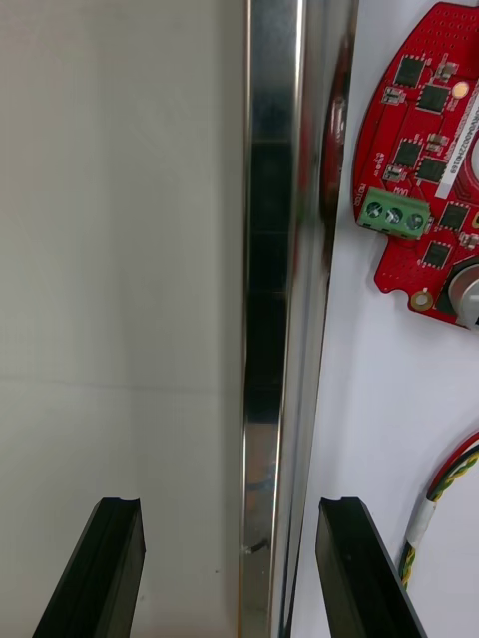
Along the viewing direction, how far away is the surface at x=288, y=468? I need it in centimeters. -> Around 12 cm.
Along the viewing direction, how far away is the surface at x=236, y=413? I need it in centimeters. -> Around 14 cm.
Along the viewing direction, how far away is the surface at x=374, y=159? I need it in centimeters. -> Around 10 cm.
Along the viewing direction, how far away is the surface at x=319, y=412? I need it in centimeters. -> Around 14 cm.
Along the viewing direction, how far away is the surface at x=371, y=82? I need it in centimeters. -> Around 10 cm.
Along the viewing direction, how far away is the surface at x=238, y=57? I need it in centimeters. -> Around 10 cm.
